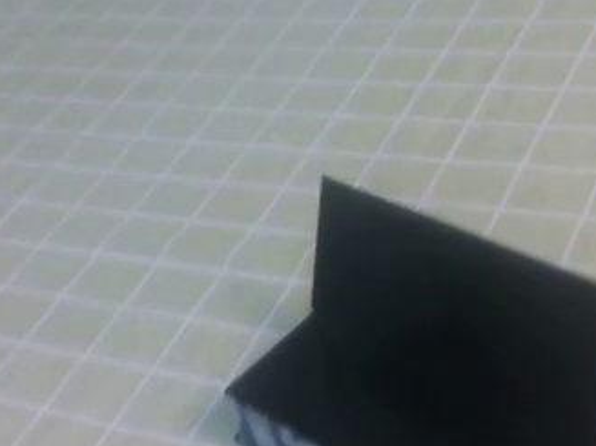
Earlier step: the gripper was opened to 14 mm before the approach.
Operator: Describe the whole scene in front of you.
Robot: A pale greenish-beige surface marked with a grid of white lines, like small tiles, fills most of the view. A very dark object with straight edges and a sharp corner covers the lower right. At the bottom edge, a bit of something blue and white shows beneath it.
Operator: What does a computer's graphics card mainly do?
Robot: It renders images and video for display on a screen.
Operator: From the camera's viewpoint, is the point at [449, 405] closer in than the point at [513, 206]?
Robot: yes
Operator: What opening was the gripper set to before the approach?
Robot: 14 mm
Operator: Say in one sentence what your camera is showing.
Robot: A dark, angular object sits in front of a pale surface covered with a grid of white lines.
